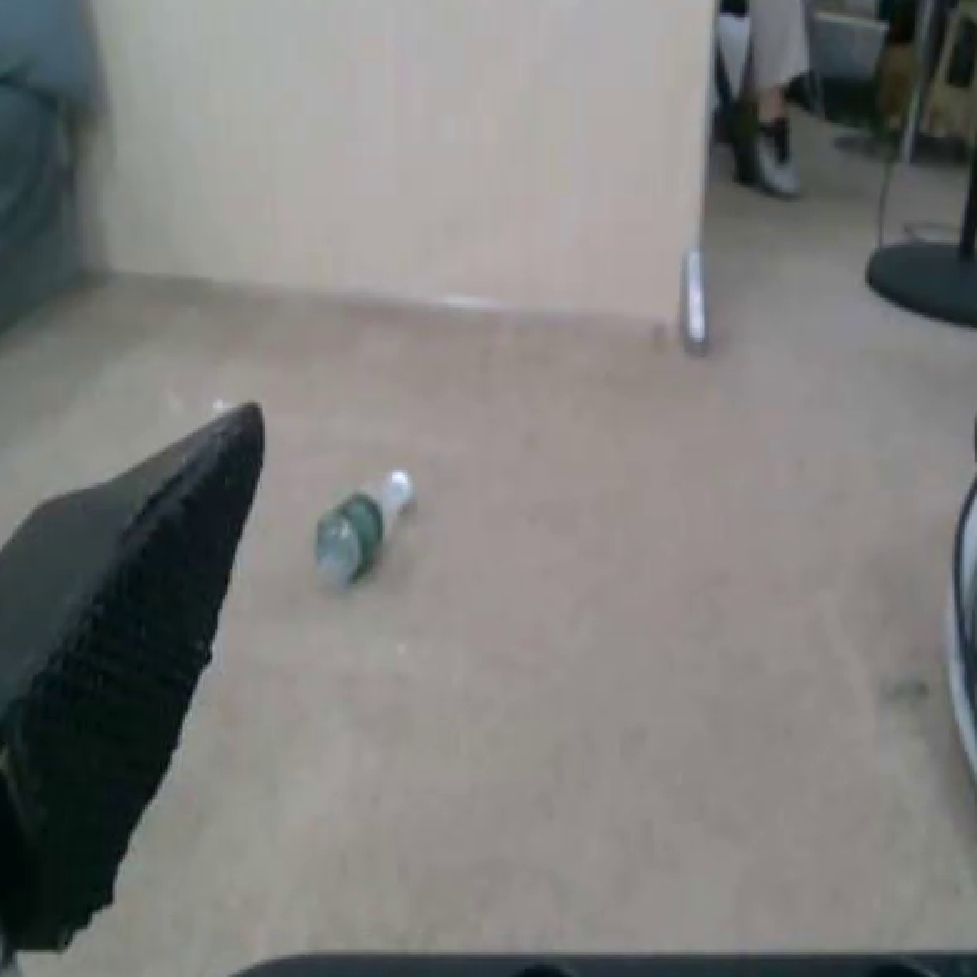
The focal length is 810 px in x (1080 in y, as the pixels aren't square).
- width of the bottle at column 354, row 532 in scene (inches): 2.9
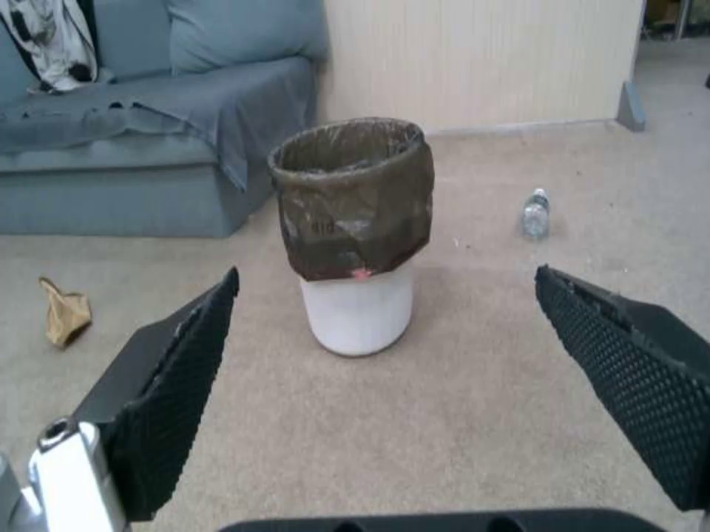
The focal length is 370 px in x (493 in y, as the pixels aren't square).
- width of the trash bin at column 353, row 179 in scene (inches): 8.1
